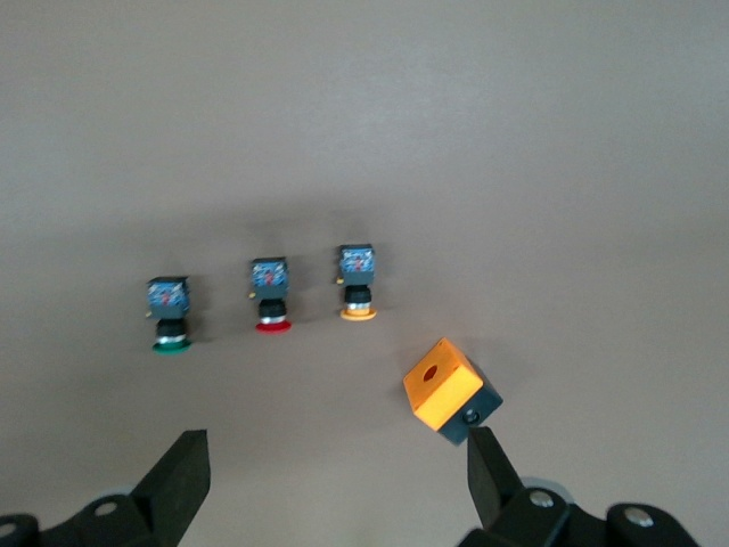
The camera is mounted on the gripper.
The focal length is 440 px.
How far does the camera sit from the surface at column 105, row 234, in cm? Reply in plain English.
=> It's roughly 45.5 cm from the lens.
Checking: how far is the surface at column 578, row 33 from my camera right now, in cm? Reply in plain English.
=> I'd estimate 44.1 cm.
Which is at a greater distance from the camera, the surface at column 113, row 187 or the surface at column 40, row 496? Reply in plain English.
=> The surface at column 40, row 496 is further.
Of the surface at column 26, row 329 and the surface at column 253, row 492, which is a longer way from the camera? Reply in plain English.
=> That's the surface at column 253, row 492.
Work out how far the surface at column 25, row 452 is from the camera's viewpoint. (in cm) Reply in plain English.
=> It's about 50.7 cm away.
